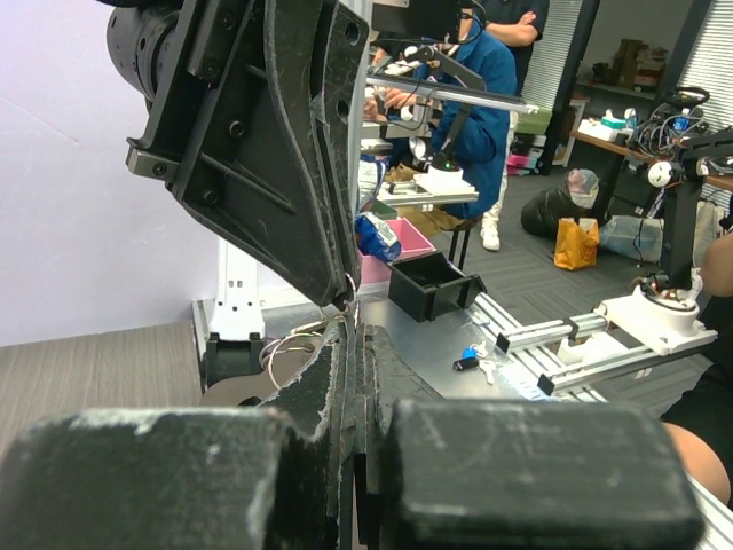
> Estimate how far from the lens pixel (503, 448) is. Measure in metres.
Looks like 0.033 metres.
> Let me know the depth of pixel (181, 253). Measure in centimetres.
It's about 78.2 centimetres away.
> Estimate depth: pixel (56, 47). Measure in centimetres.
Approximately 58.5 centimetres.
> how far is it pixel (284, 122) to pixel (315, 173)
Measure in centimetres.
It's about 2.1 centimetres.
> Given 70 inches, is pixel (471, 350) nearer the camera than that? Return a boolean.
true
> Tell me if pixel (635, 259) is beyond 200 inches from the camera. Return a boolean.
false
